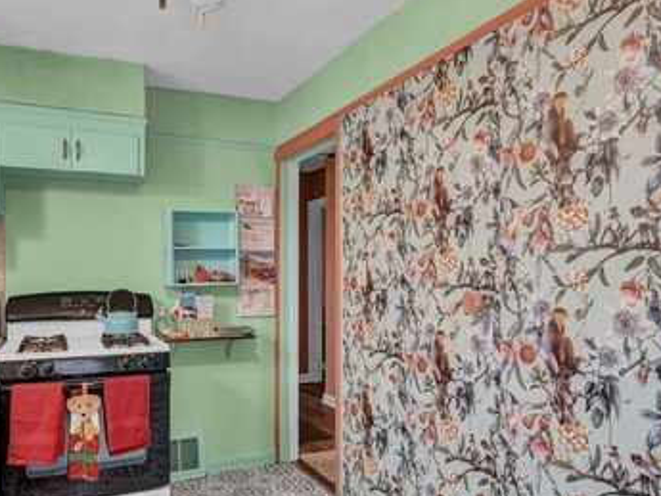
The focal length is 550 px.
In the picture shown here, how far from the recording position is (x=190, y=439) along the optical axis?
129 inches

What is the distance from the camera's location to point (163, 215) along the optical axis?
332 centimetres

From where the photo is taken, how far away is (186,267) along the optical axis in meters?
3.41

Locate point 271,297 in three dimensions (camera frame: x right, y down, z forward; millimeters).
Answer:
(-399, 339, 3595)

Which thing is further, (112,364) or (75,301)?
(75,301)

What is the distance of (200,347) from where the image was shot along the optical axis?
3.39 meters

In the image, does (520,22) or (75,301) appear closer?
(520,22)

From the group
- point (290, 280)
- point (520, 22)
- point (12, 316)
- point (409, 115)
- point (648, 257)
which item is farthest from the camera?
point (290, 280)

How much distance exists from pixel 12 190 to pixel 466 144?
2.40 metres

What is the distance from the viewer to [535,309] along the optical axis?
5.54 ft

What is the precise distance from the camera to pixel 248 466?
3.43 m

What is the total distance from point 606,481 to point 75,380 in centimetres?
210

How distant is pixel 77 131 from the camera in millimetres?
2853

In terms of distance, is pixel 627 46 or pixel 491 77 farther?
pixel 491 77

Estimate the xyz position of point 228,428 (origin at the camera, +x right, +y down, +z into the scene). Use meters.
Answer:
(-0.66, 1.17, 3.42)

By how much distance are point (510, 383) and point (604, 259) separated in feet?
1.67

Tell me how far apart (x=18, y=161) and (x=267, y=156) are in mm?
1481

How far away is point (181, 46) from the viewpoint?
9.28ft

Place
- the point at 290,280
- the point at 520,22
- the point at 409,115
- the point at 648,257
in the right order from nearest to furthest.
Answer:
the point at 648,257, the point at 520,22, the point at 409,115, the point at 290,280

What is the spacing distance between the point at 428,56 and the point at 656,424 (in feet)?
5.09

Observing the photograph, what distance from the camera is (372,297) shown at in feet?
8.46

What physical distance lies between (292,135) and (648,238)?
2.41 metres

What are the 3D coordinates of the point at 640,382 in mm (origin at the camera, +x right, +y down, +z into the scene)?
(779, 342, 1382)
